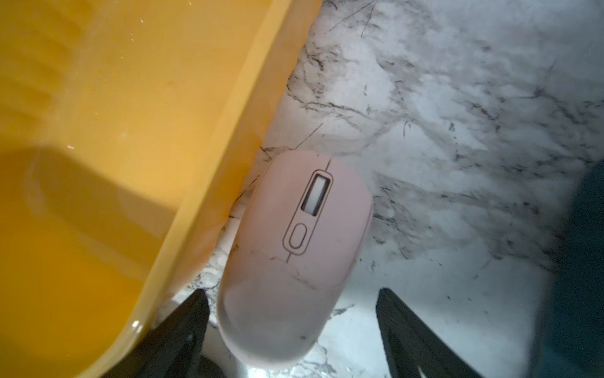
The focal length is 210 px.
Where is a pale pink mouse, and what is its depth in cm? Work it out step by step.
Pixel: (294, 255)
Endpoints: (235, 239), (346, 283)
Span in pixels = sqrt((346 - 235)**2 + (283 - 239)**2) = 119 px
True span ~ 5.3 cm
Depth = focal length * true span / span in pixels = 210 * 5.3 / 119 = 9.4 cm
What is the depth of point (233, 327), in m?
0.088
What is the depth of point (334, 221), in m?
0.095
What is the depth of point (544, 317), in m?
0.107
